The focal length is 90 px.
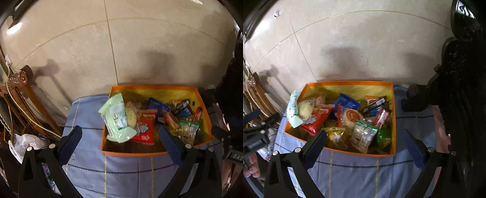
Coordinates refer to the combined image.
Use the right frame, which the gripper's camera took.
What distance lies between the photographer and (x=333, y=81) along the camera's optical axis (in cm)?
31.8

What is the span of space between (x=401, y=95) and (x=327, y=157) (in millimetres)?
363

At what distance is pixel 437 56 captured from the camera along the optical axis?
0.224 metres

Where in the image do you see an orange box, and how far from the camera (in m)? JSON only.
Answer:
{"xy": [349, 83], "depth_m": 0.318}

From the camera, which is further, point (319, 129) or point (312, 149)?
point (319, 129)

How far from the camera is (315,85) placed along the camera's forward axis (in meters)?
0.332

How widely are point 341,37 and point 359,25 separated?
68mm

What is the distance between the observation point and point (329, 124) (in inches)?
11.04

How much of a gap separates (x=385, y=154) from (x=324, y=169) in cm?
21.0

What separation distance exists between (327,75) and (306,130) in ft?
0.793

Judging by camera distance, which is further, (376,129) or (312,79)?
(312,79)

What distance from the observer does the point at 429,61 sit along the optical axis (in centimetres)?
25.3

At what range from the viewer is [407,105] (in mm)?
309

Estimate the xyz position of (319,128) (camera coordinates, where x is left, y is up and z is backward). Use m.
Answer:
(0.136, -0.076, -0.251)

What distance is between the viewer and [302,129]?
261 mm

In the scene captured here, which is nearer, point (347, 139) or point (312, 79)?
point (347, 139)

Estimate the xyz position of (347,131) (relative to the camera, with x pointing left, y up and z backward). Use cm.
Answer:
(4.8, -7.9, -25.6)

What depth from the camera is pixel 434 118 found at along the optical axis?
11.81 inches
